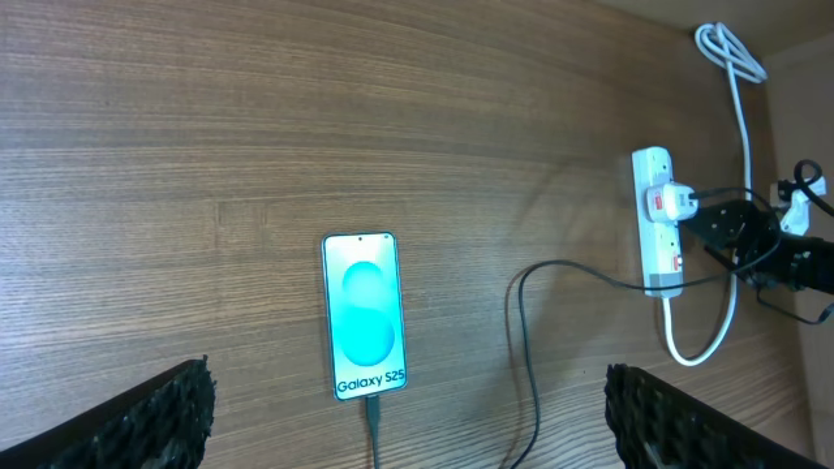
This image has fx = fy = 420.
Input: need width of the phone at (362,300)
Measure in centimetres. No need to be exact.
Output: Probably around 7 cm.
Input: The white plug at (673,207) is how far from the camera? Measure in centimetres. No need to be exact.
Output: It's roughly 54 cm from the lens.
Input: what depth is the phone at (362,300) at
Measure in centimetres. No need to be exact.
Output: Estimated at 38 cm.
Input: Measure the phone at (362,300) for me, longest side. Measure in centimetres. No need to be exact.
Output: Looks like 14 cm.
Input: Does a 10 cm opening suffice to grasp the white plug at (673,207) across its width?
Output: Yes.
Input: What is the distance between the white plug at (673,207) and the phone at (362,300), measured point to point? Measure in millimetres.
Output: ~416 mm
